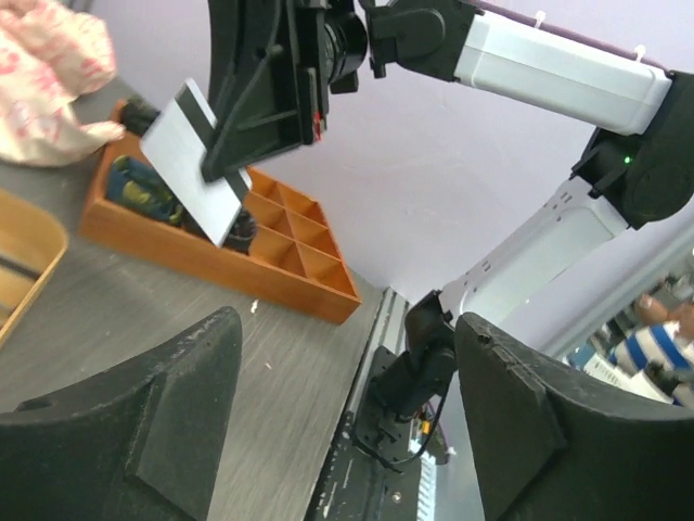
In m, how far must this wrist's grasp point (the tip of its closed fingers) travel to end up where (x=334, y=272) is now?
0.535

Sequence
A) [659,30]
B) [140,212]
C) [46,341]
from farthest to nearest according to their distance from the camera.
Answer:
[659,30] > [140,212] > [46,341]

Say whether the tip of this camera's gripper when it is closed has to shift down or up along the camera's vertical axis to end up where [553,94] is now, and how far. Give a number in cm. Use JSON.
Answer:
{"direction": "up", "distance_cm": 15.5}

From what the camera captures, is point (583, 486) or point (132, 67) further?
point (132, 67)

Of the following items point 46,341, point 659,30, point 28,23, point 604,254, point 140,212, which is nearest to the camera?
point 46,341

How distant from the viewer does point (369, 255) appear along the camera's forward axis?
851 millimetres

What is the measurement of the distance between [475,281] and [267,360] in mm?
239

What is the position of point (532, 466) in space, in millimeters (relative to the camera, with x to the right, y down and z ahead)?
(34, 37, 84)

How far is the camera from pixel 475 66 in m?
0.368

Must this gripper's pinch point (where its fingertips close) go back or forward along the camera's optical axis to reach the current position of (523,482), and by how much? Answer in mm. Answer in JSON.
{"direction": "back", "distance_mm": 60}

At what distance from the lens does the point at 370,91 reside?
0.757 m

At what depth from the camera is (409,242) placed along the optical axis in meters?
0.832

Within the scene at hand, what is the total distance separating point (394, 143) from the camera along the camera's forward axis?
0.777 m

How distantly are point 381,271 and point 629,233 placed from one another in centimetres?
41.0

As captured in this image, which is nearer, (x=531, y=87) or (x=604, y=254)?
(x=531, y=87)

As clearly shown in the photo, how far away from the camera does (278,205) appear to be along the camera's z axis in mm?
704

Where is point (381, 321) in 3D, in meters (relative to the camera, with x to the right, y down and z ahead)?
(0.055, 0.098, 0.750)

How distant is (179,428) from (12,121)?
0.513 m

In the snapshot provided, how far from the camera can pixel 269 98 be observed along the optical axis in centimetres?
30.1

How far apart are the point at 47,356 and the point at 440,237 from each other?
2.030 ft

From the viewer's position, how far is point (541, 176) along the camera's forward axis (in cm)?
75.0

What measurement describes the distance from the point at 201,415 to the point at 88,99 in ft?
2.353

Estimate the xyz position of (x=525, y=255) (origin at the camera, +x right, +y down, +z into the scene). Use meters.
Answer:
(0.177, -0.005, 0.460)

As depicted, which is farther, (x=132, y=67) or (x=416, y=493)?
(x=132, y=67)

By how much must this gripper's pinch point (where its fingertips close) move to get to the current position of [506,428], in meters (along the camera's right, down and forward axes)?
(0.034, 0.017, -0.051)

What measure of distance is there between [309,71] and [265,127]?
45 millimetres

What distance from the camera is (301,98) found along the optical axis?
30.7cm
